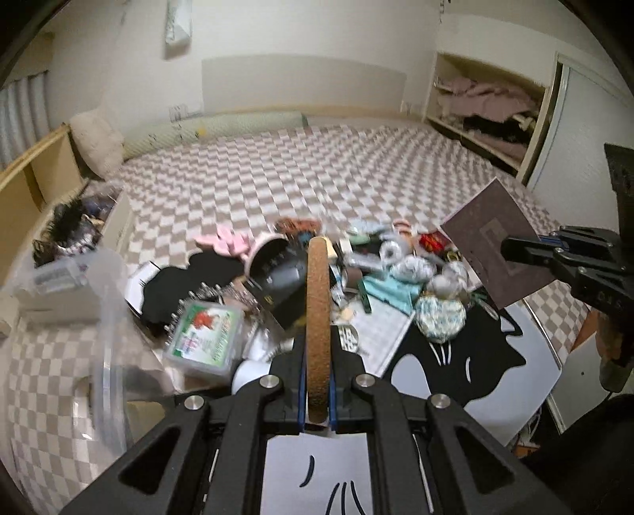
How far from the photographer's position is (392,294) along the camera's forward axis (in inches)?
15.20

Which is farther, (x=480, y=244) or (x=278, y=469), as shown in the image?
(x=278, y=469)

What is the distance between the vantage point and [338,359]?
3.57 inches

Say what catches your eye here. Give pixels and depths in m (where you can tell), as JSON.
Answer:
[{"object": "clear plastic storage container", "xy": [79, 301]}, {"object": "flat square purple card", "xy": [495, 242], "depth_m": 0.146}, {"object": "black box", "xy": [281, 285], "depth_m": 0.316}, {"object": "white cylindrical canister", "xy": [250, 372], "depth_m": 0.262}, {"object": "round brown cork coaster", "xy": [318, 317], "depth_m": 0.083}]

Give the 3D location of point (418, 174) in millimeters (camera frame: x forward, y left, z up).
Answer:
(800, -389, 363)

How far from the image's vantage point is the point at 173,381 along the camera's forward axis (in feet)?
0.945

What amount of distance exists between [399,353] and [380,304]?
3.45 inches

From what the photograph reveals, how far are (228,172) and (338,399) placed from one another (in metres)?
0.786

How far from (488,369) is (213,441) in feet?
1.418

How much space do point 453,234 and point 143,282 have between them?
0.456 metres

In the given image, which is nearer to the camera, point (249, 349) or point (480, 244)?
point (480, 244)

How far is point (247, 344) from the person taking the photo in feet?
1.109

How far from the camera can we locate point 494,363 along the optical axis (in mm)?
320

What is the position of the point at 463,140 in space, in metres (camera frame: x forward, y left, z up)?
(1.134, -0.917, 0.806)

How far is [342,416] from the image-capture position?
6.6 cm

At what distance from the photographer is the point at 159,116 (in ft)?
2.678

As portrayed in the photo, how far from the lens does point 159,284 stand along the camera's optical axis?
1.051ft
